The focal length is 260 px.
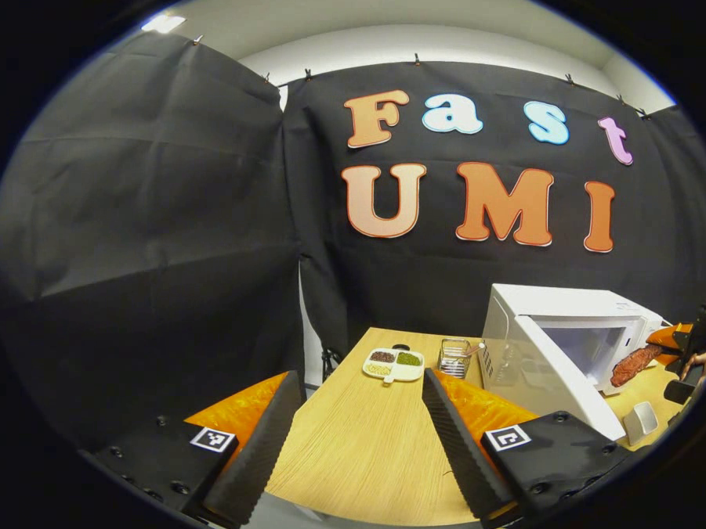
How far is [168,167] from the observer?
1.709ft

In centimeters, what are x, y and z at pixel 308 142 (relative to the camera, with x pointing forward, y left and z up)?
(103.9, 21.1, 64.9)

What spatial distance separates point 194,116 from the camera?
57.1 centimetres

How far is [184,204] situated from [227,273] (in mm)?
276

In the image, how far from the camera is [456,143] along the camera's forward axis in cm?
77.8

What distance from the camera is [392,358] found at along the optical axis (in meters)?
0.635

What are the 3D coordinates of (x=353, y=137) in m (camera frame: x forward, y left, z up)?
(0.936, 0.002, 0.611)

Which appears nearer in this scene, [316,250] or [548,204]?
[548,204]

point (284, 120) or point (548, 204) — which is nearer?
point (548, 204)

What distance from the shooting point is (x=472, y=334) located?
858 millimetres

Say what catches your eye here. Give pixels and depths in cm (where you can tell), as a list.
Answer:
- divided dish (392, 364): 60.7 cm
- small clear container (455, 358)
- wooden table (357, 452): 30.7 cm
- small white tray (642, 421)

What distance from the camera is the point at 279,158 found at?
1.027m

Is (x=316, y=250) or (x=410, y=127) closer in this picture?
(x=410, y=127)

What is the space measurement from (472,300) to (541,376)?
0.653 meters

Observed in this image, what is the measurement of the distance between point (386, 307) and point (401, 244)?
0.297 meters

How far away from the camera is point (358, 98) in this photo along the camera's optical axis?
907mm

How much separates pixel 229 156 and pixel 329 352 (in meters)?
1.102

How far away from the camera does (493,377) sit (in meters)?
0.423
